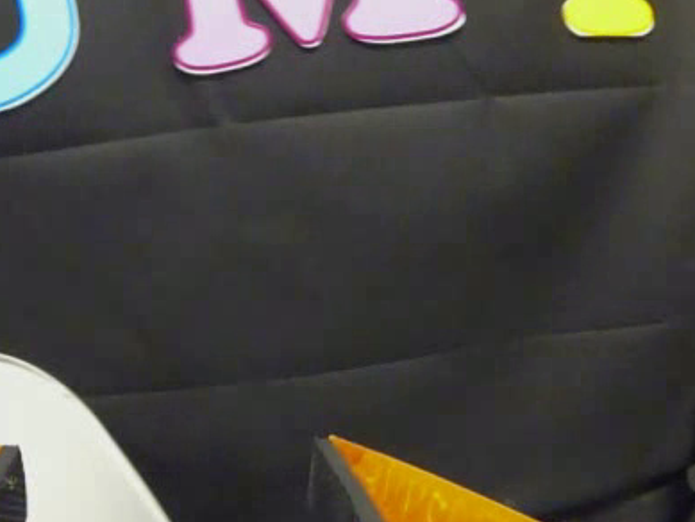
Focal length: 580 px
What's the camera's distance to the surface at column 122, row 440, in millimetres? Just the number.
786

What's the camera's distance to the surface at column 499, row 310, in millimetres? Just the number.
807

What's the camera's distance to the surface at column 402, row 9, in millimetres? Just the number.
672

What's the camera's distance to the surface at column 452, row 247, in millimetres? Just the number.
769

What's the camera's distance to the surface at column 31, row 97, in millimetres? Just the number.
630

What's the camera's distance to the surface at column 467, row 186, in millimetres? Just the number.
749

please estimate depth for the surface at column 277, row 378
Give it in millimetres. Just the number.
788

